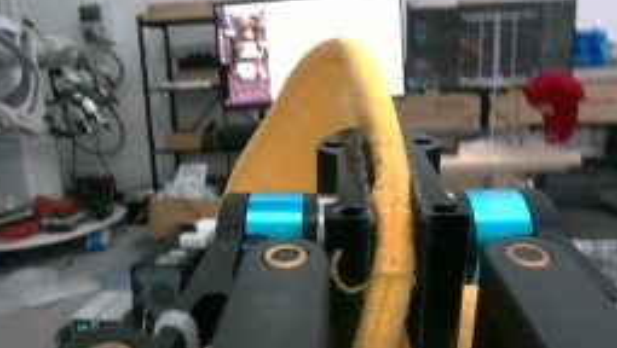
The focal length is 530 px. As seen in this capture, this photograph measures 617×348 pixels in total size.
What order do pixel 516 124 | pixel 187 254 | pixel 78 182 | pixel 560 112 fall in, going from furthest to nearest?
pixel 78 182 > pixel 516 124 > pixel 187 254 > pixel 560 112

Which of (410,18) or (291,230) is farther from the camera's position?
(410,18)

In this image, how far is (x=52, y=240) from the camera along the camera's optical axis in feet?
8.672

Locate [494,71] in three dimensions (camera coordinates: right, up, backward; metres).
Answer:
(0.593, 0.328, -1.647)

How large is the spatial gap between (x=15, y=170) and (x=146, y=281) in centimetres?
164.8

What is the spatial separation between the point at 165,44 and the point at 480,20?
7.354 feet

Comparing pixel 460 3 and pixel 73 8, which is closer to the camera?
pixel 460 3

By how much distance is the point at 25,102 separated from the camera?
273.5 cm

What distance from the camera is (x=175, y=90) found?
3244 millimetres

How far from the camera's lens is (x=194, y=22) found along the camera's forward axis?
3.079 metres

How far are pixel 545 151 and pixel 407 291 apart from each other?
1.530 meters

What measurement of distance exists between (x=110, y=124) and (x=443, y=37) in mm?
2324

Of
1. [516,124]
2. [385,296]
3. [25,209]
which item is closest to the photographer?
[385,296]

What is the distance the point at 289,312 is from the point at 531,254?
0.035 m

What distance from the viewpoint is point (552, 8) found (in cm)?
163.1

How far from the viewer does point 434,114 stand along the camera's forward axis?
248.3cm

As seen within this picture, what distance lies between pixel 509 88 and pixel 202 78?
2.035 metres

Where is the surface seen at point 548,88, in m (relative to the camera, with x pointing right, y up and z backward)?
(0.666, 0.239, -1.436)

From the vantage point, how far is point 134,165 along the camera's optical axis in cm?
341.8

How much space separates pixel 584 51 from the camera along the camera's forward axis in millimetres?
2389

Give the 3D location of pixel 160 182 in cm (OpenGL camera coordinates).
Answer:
(-93.1, -5.1, -335.2)

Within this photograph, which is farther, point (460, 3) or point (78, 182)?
point (78, 182)

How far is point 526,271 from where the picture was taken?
0.068 metres
